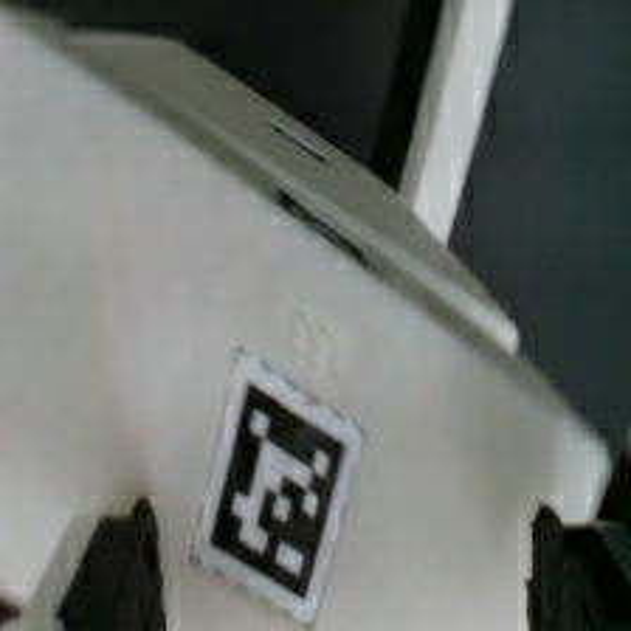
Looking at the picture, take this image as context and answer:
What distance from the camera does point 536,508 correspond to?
0.296 ft

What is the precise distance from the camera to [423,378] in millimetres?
84

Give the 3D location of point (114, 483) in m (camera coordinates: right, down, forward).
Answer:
(-0.038, 0.018, 0.083)

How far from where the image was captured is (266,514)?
0.085 meters

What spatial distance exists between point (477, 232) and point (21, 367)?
23.1cm

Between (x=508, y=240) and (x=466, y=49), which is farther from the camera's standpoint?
(x=508, y=240)

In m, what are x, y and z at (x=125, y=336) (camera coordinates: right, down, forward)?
(-0.034, 0.003, 0.078)

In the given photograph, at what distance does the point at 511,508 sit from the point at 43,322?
0.090 metres

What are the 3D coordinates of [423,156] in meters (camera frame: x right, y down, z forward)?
(0.052, -0.043, 0.221)

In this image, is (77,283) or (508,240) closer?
(77,283)

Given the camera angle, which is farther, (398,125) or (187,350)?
(398,125)

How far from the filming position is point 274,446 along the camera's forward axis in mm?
83

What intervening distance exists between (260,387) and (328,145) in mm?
149

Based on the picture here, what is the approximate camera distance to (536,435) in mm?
88

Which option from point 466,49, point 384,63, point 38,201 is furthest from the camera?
point 384,63

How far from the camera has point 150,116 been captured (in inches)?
2.89

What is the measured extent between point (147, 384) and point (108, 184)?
0.021 m

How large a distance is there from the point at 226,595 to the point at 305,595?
0.61 inches

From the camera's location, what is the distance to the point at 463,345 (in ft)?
0.276

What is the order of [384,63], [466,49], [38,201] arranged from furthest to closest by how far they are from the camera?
1. [384,63]
2. [466,49]
3. [38,201]

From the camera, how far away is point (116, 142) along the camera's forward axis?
0.241 ft

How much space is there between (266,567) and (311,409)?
0.067 ft

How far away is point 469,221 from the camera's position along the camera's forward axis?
255 mm
